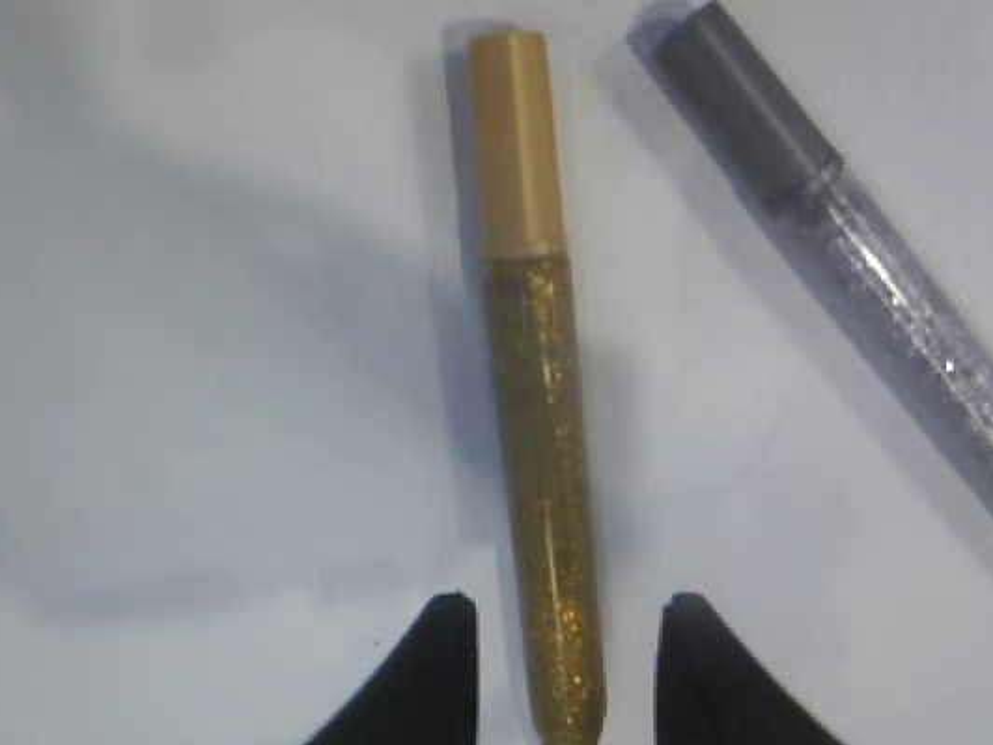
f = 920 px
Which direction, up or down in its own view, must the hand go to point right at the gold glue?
Direction: up.

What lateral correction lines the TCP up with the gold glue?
I'd say 0.5 cm to the left.

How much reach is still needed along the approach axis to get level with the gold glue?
Around 3.8 cm forward.

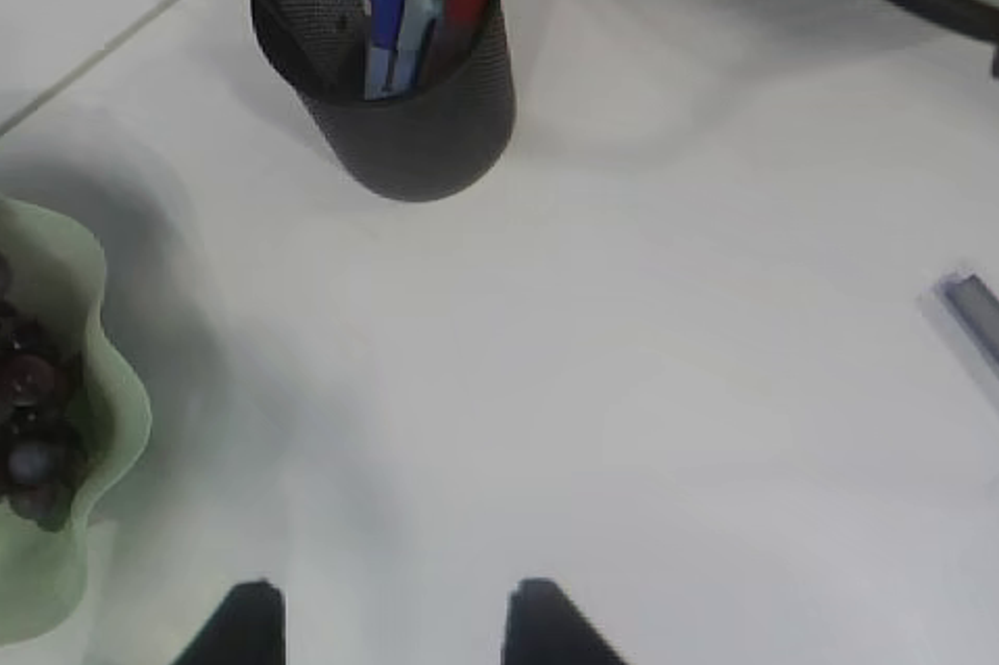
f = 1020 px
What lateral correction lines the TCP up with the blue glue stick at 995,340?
I'd say 22.1 cm to the right.

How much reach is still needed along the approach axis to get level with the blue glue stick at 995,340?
Around 25.5 cm forward.

